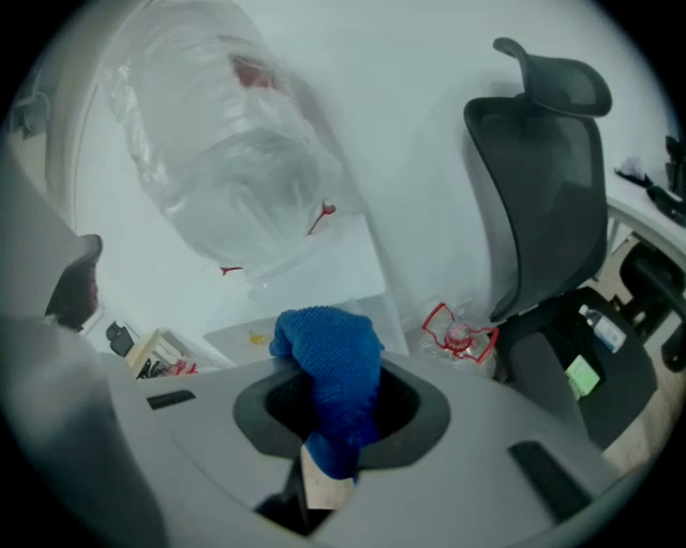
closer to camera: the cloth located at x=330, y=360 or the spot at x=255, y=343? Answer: cloth located at x=330, y=360
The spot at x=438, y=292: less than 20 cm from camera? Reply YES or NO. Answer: NO
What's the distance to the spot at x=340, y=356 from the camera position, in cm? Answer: 6.9
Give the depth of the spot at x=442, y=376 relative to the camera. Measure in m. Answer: 0.063
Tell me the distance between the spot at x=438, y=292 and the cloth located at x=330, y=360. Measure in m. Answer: 0.501
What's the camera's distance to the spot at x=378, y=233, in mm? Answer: 366
